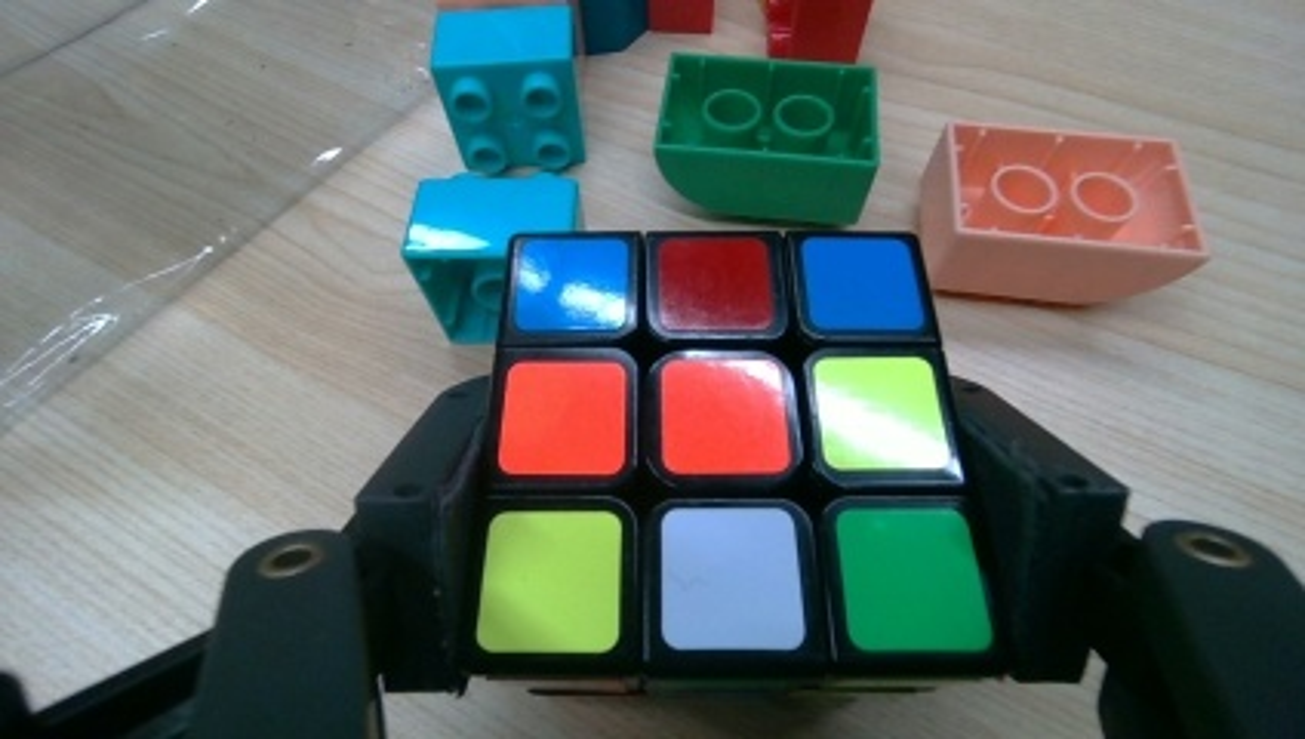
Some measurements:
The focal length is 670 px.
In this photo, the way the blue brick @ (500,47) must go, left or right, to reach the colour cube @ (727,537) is right.
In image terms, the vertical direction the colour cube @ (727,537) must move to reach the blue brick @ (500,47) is up.
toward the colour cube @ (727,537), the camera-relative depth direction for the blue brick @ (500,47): closer
